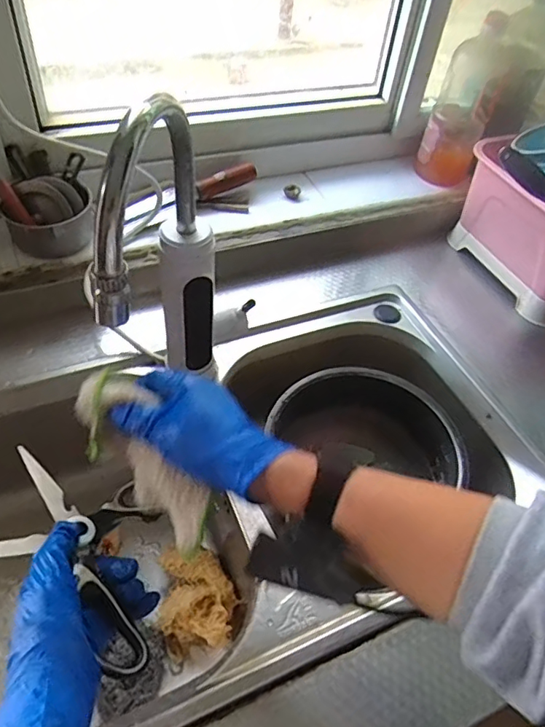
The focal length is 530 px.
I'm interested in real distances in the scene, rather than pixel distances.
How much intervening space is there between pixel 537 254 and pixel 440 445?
0.958ft

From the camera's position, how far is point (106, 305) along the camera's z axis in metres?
0.350

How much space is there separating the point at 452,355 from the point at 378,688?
1.327ft

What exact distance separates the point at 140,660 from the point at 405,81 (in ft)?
2.714

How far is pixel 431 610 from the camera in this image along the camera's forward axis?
1.070ft

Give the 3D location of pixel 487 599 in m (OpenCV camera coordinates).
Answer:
(0.119, 0.130, 0.293)

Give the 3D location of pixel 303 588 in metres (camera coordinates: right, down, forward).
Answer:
(0.019, 0.136, 0.320)

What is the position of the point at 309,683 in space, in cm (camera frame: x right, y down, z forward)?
(3.1, 27.2, 45.0)

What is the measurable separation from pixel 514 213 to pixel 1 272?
67.4cm

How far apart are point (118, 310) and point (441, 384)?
48.5cm

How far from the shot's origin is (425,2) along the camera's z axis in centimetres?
72.7

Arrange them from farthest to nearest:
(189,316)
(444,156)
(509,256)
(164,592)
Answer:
(444,156)
(509,256)
(164,592)
(189,316)

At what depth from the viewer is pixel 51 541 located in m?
0.377

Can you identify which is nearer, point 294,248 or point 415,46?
point 415,46

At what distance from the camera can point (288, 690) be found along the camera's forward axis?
1.463ft

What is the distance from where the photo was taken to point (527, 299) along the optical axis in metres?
0.759

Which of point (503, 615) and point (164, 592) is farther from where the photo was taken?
point (164, 592)

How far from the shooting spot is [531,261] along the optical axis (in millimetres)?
724

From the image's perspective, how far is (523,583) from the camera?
0.944 feet

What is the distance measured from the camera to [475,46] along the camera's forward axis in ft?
2.509

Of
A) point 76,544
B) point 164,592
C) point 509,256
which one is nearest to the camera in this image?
point 76,544

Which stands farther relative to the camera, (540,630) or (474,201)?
(474,201)

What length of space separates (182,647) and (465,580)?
1.403 ft
